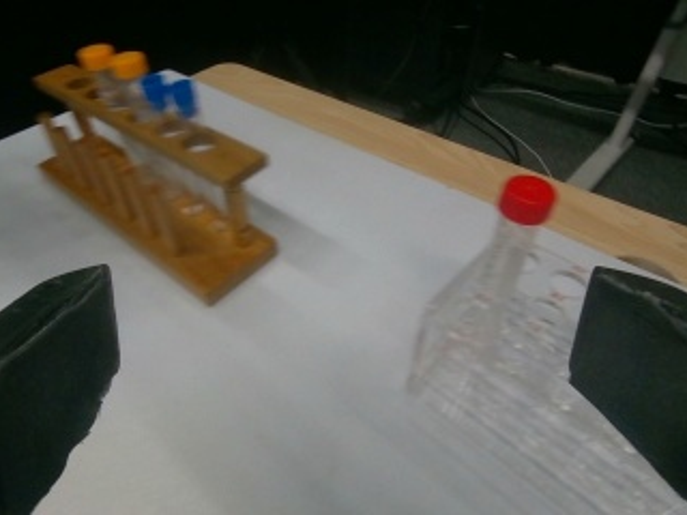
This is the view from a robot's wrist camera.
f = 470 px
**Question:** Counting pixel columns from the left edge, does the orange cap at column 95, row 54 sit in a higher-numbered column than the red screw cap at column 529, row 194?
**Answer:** no

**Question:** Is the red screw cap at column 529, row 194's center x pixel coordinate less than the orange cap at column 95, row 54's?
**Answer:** no

